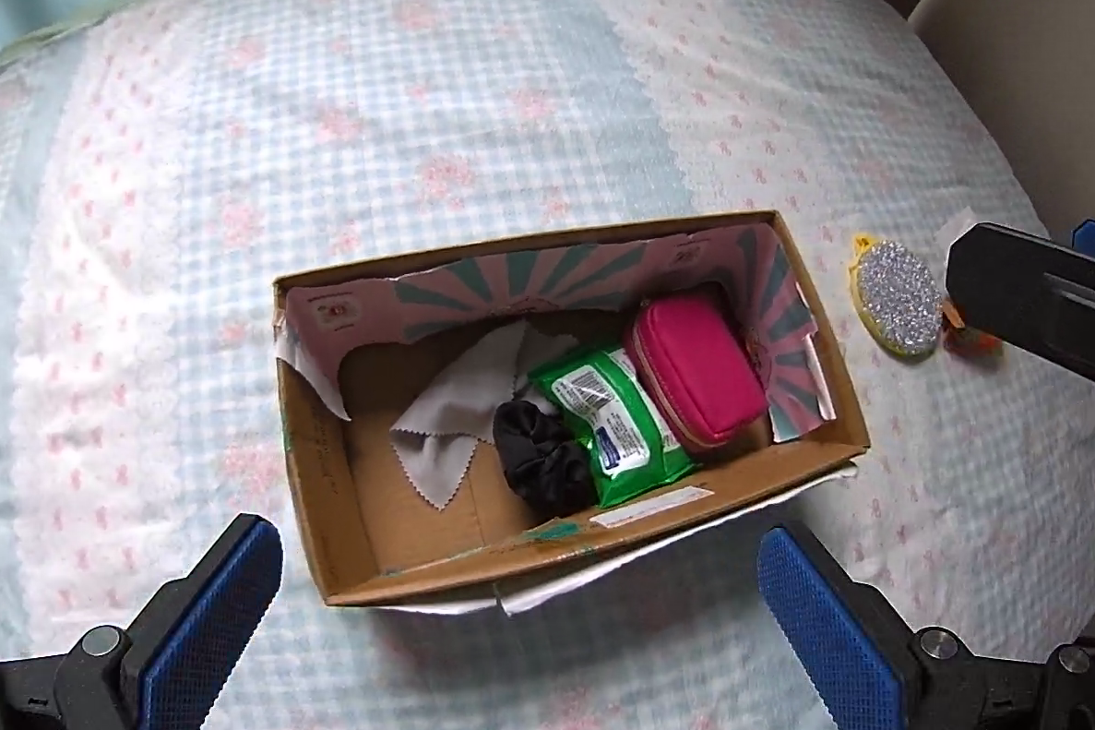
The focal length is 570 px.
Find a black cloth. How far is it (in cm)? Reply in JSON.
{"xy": [545, 467], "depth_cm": 32.9}
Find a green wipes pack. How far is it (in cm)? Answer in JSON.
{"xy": [637, 455], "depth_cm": 34.0}
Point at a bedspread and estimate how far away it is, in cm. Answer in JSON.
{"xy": [63, 409], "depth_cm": 33.7}
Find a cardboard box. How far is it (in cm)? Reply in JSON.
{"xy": [375, 543], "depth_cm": 33.6}
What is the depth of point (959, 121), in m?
0.537
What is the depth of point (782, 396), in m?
0.366
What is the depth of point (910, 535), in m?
0.373
